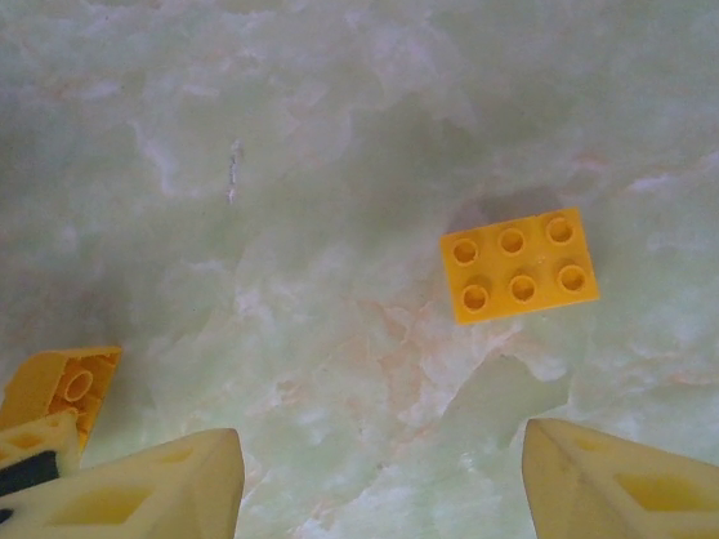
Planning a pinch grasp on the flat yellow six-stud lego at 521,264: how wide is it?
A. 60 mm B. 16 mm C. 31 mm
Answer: C
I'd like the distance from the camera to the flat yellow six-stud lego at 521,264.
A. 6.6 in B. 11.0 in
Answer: A
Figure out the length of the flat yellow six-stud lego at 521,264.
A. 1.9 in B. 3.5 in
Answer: A
